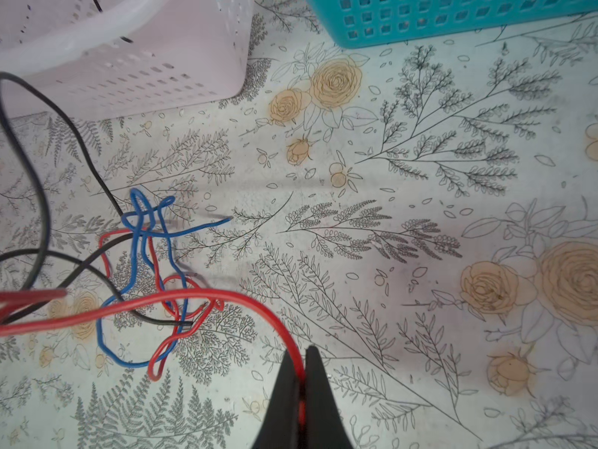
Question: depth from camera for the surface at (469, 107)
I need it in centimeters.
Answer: Somewhere near 15.5 cm.

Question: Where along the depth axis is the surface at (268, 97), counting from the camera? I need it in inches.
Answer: Looks like 8.1 in.

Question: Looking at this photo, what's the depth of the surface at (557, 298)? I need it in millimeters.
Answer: Roughly 126 mm from the viewpoint.

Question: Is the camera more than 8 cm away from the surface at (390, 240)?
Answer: Yes

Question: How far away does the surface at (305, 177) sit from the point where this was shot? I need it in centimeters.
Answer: Its depth is about 18.4 cm.

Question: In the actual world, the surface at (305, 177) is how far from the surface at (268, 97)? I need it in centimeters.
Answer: I'd say 7.6 cm.

